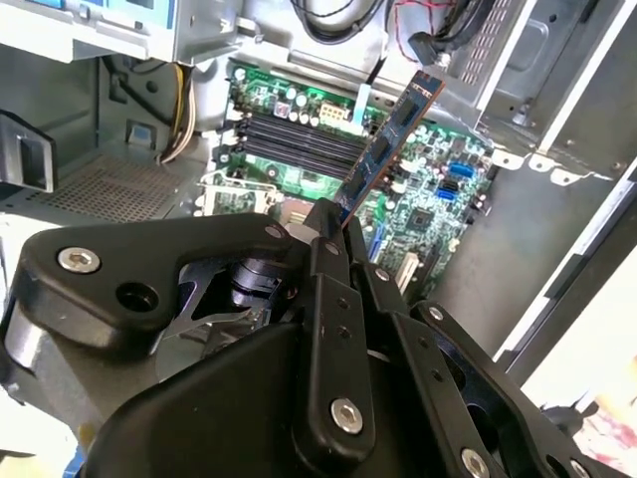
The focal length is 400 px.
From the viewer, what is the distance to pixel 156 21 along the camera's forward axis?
163mm

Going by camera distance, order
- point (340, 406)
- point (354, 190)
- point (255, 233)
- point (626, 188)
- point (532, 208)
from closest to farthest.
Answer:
point (340, 406) < point (255, 233) < point (354, 190) < point (626, 188) < point (532, 208)

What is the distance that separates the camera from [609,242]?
211 mm

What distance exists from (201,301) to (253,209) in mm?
270

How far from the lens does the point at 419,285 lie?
0.41 m

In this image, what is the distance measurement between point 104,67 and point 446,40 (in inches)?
10.50

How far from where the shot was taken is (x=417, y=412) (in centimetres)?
7.4

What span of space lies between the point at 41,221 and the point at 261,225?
18.2cm

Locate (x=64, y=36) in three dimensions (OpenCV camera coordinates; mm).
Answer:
(-112, -89, 172)

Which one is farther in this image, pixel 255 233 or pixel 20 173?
pixel 20 173

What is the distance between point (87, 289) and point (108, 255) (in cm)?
1.1

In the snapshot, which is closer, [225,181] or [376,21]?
[376,21]

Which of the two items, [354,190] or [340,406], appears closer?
[340,406]

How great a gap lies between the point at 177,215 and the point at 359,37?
0.657 ft

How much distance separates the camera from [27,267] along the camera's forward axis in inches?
2.58

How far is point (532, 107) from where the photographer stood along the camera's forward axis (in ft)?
1.10

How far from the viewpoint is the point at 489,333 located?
31.4cm

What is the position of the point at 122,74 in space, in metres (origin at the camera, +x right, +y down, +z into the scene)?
(-0.161, -0.136, 0.323)

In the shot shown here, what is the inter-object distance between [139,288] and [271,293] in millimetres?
44

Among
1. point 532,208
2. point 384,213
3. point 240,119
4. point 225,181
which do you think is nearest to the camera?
point 532,208

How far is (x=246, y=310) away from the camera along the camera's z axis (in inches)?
4.48

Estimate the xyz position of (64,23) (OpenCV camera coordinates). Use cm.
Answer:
(-10.8, -9.2, 16.7)

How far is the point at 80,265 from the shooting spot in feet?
0.23
